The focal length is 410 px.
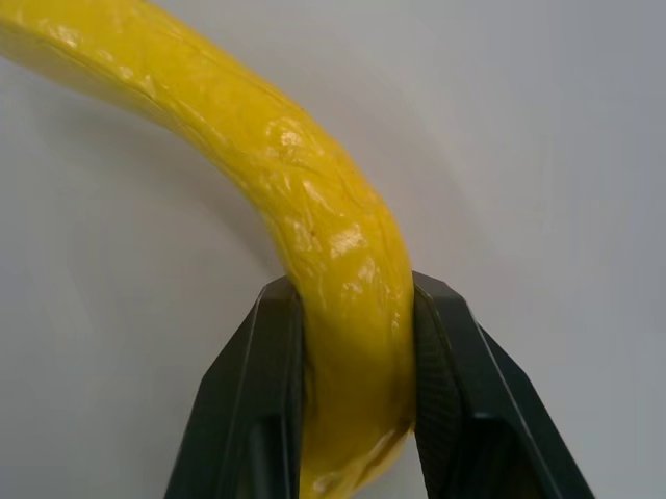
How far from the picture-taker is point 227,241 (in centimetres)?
10.3

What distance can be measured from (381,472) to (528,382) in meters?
0.039

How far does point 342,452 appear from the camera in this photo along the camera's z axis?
0.080 meters

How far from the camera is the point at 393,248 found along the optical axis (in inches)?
3.06

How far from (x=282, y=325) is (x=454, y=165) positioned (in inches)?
2.63

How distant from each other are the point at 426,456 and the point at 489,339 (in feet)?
0.076

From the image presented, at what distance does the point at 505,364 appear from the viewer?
0.064 metres

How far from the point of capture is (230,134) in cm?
7.7

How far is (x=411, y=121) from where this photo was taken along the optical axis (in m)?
0.108

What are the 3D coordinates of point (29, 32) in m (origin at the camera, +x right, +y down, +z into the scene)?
(-0.059, -0.043, 0.080)

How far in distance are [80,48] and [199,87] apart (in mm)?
25

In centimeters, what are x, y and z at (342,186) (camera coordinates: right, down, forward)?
(0.3, -1.2, 7.7)

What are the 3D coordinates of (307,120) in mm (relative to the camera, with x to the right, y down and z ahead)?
(-4, -26, 81)

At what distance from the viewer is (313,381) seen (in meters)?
0.077

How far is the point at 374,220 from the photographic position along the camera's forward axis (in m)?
0.077

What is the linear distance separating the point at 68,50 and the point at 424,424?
3.84 inches

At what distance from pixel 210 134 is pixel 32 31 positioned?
41 mm

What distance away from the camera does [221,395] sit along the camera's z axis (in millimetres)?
62
